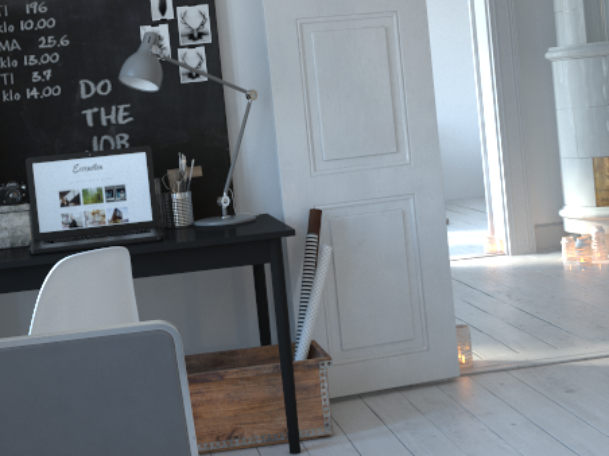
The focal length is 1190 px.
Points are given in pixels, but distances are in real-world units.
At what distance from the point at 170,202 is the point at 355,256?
2.56ft

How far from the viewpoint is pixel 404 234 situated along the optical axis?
15.5 feet

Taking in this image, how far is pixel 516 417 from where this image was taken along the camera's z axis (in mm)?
4269

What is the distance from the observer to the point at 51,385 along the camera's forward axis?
2265 millimetres

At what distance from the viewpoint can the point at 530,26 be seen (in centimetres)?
798

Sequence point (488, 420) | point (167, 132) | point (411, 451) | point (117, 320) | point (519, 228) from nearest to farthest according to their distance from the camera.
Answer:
1. point (117, 320)
2. point (411, 451)
3. point (488, 420)
4. point (167, 132)
5. point (519, 228)

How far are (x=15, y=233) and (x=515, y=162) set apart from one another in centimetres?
452

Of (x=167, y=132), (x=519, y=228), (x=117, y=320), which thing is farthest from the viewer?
(x=519, y=228)

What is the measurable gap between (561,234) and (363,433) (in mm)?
4232

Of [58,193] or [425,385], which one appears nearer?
[58,193]

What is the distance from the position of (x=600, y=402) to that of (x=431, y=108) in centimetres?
127

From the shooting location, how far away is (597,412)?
14.0 feet

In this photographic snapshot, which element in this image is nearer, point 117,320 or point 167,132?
point 117,320

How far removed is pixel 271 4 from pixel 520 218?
3961mm

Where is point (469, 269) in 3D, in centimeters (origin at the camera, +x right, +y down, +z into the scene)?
(104, 26, 762)

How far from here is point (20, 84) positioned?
445 centimetres

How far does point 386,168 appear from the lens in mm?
4672

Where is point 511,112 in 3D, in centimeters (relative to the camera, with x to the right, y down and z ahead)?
(136, -77, 795)

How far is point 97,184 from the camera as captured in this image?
13.8 feet

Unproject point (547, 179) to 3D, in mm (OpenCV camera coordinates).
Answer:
(1626, -329, 8098)

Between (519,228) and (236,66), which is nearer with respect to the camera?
(236,66)

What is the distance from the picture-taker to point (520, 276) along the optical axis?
283 inches

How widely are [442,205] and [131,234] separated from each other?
1324 millimetres
